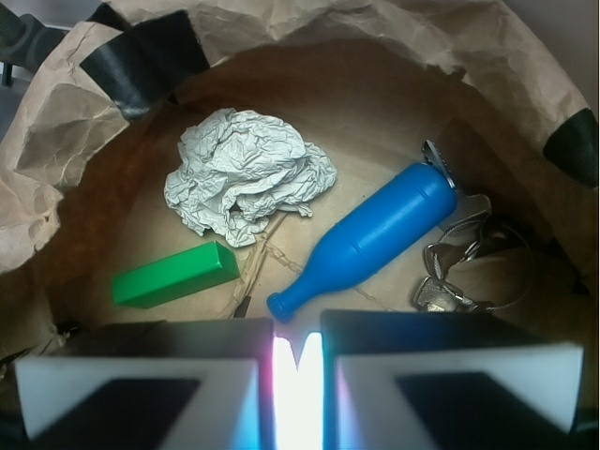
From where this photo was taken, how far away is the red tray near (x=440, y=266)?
not found
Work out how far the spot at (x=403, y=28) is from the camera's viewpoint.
~112 millimeters
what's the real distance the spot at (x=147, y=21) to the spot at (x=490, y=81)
~121 millimeters
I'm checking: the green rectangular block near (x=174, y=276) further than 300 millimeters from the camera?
no
